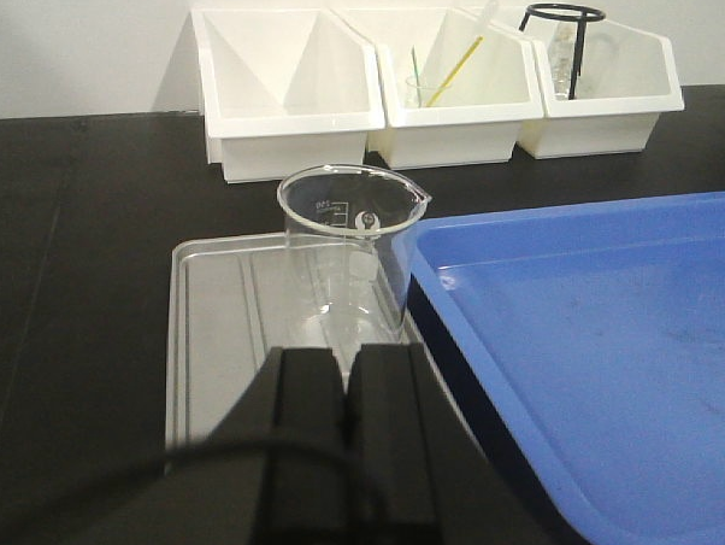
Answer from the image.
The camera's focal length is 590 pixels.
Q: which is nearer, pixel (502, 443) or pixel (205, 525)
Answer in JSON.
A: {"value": "pixel (205, 525)"}
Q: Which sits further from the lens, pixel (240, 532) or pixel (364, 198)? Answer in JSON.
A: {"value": "pixel (364, 198)"}
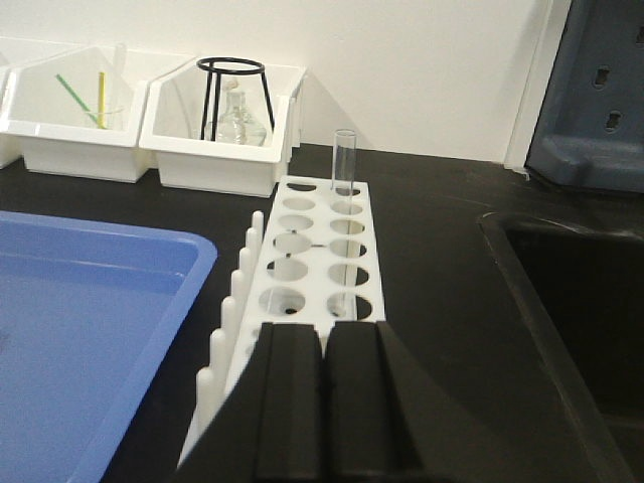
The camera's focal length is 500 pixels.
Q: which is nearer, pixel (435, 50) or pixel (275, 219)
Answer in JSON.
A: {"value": "pixel (275, 219)"}
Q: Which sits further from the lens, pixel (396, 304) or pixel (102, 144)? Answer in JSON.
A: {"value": "pixel (102, 144)"}
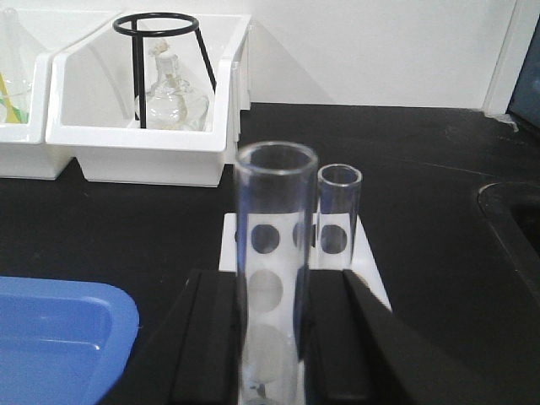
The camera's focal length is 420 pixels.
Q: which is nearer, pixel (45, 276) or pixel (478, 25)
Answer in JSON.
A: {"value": "pixel (45, 276)"}
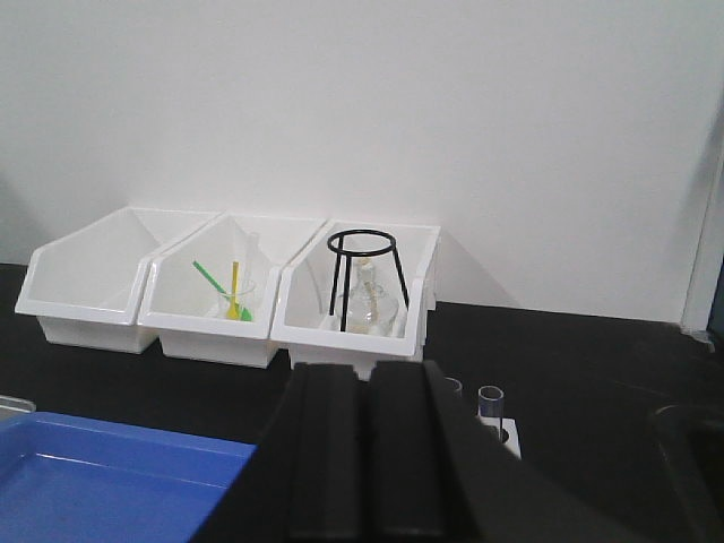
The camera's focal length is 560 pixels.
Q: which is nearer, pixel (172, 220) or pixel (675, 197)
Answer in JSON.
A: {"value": "pixel (675, 197)"}
